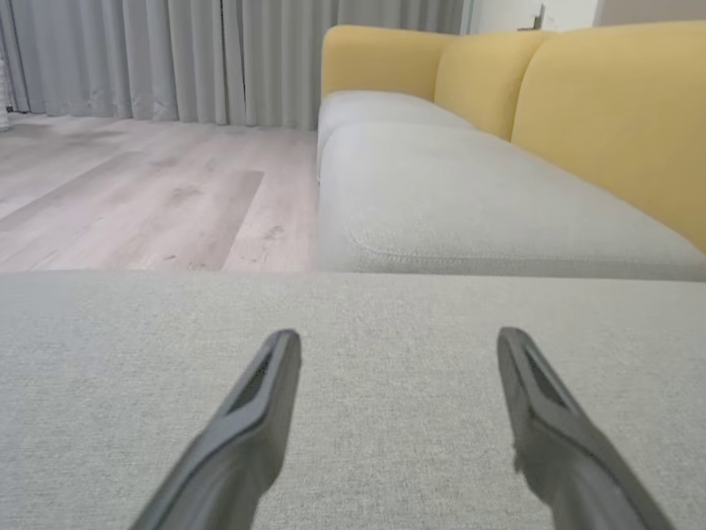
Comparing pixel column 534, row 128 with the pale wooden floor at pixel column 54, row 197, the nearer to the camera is pixel column 534, row 128.
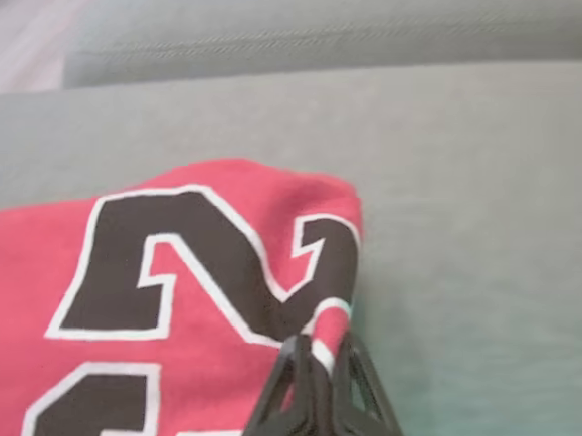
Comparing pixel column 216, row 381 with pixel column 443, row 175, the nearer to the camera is pixel column 216, row 381.
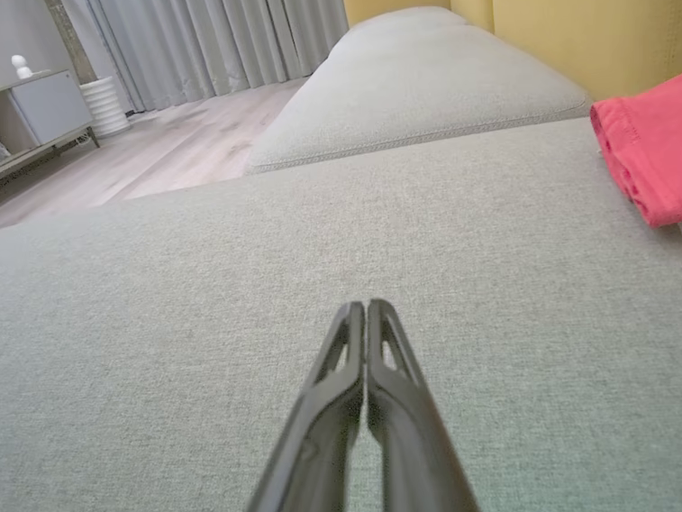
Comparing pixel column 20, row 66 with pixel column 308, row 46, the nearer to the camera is pixel column 20, row 66.
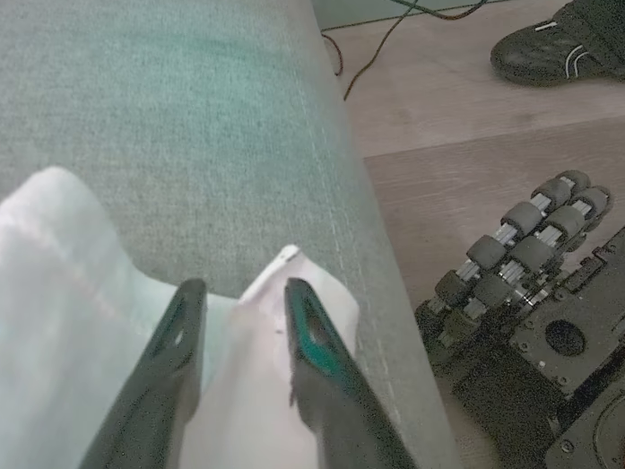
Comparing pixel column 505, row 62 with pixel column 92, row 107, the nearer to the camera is pixel column 92, row 107.
